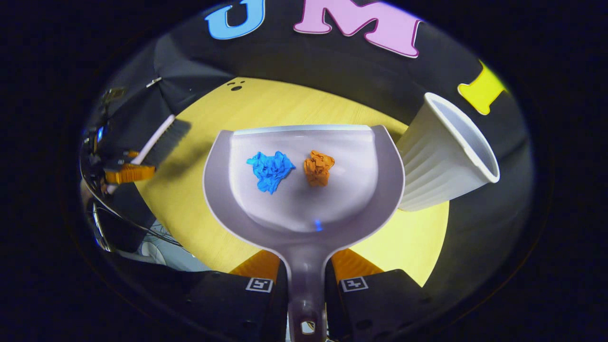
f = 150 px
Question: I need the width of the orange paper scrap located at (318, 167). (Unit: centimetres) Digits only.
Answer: 3.0

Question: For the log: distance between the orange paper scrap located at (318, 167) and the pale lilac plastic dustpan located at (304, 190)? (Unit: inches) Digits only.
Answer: 1.2

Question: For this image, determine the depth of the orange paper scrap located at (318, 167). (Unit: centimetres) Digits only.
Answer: 16.1

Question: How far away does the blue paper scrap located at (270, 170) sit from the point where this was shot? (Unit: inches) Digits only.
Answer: 6.4

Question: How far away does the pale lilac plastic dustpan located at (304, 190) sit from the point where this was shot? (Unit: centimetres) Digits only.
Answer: 15.6

